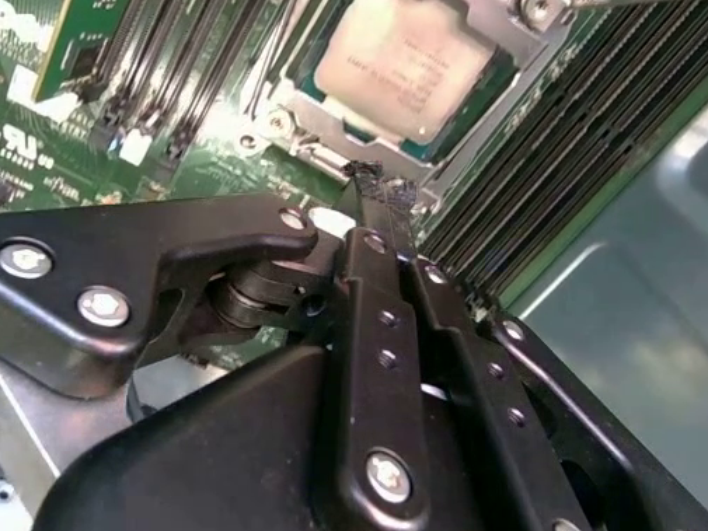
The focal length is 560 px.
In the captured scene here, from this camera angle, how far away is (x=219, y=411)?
0.068 meters

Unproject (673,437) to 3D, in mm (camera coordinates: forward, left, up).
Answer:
(144, -80, -43)

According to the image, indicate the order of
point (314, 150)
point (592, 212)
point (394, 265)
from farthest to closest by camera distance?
1. point (592, 212)
2. point (314, 150)
3. point (394, 265)

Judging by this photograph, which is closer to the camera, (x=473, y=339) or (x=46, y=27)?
(x=473, y=339)

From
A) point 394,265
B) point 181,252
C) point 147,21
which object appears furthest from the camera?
point 147,21

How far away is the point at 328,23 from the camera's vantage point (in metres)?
0.159

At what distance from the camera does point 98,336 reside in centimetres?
6.4

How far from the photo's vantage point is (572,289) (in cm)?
19.9

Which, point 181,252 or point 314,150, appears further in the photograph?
point 314,150

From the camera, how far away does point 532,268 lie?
8.27 inches

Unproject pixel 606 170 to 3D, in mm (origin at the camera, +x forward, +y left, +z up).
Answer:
(190, -85, 32)

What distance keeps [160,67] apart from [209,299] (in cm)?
9.0

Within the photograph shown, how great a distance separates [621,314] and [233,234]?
0.131 metres

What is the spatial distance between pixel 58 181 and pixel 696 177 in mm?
209

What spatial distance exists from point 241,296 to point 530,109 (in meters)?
0.119

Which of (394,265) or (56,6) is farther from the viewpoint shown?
(56,6)

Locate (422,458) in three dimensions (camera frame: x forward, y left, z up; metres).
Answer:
(0.069, -0.008, -0.023)

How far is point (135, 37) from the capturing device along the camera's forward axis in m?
0.157

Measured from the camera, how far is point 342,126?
17.3cm

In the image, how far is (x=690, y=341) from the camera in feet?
0.499

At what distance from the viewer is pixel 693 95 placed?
17.8cm

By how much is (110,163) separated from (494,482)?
160 mm
